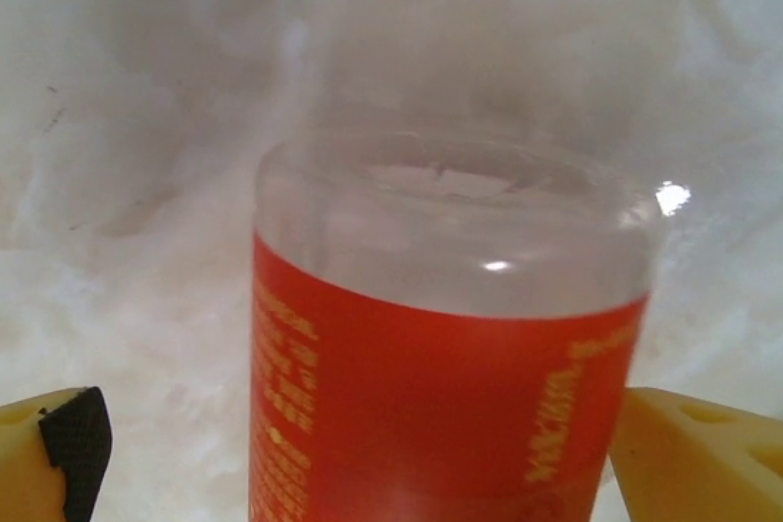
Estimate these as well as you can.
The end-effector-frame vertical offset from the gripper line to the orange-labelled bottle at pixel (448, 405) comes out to 1.9 cm up.
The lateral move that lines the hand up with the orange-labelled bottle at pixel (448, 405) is 1.1 cm right.
